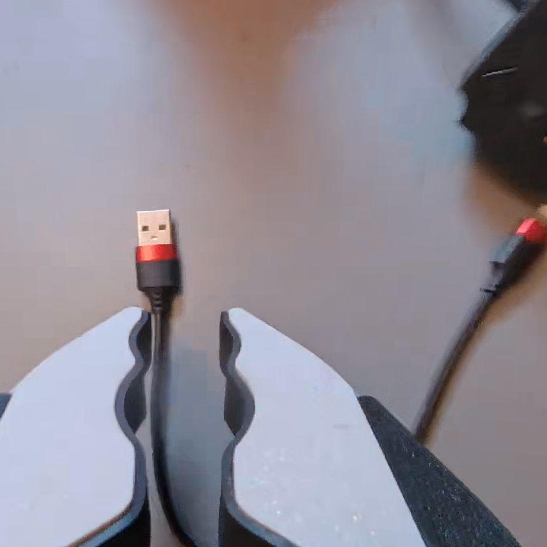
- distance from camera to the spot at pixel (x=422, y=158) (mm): 184
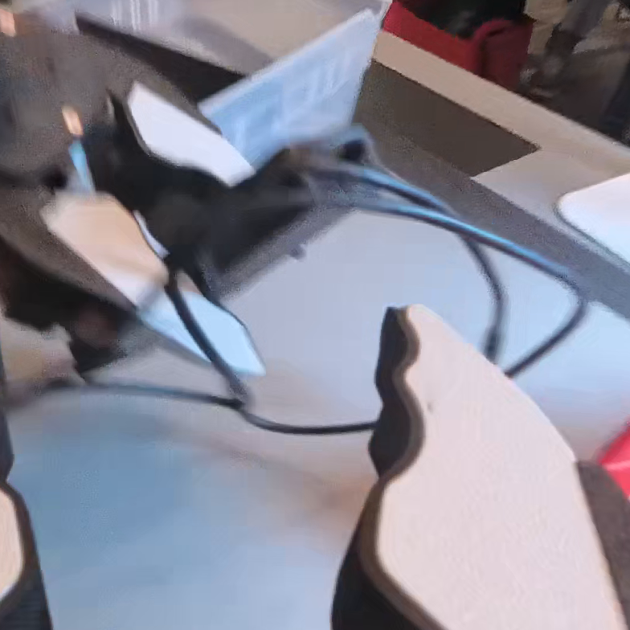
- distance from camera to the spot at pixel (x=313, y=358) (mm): 382
